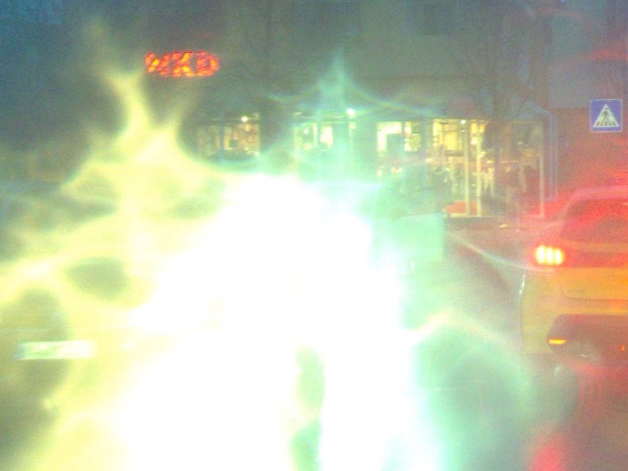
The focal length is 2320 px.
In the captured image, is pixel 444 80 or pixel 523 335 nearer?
pixel 523 335

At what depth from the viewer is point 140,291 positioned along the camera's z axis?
15.3 m

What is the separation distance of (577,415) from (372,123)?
147 feet

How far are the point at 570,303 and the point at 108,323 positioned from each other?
3135 mm

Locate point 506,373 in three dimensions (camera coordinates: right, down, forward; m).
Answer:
(1.30, 0.93, 15.64)

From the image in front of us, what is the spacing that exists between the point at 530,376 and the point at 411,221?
1802 cm

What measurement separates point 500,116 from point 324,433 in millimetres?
39894

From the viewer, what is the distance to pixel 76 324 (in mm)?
15257

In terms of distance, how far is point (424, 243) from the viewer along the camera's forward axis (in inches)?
1325

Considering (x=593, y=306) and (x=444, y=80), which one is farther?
(x=444, y=80)

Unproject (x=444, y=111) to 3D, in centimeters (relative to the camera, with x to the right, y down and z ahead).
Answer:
(335, -316, 5962)

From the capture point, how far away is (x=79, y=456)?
49.8ft

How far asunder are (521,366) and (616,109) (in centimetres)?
3810

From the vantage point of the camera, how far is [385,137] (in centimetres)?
6046

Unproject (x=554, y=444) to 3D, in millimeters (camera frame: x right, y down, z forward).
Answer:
(1624, 1403, 15639)

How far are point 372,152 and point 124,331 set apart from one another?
4542 cm

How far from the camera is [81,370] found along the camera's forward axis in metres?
15.2

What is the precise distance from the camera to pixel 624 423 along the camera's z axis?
15.6 m

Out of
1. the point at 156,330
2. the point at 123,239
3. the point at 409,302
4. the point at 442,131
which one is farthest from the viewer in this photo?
the point at 442,131

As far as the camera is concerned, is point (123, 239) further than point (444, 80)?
No

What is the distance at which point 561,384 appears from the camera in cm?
1571

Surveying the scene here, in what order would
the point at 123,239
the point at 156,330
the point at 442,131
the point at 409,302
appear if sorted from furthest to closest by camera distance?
the point at 442,131 > the point at 409,302 > the point at 123,239 > the point at 156,330

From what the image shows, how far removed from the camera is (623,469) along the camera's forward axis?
15.6 m
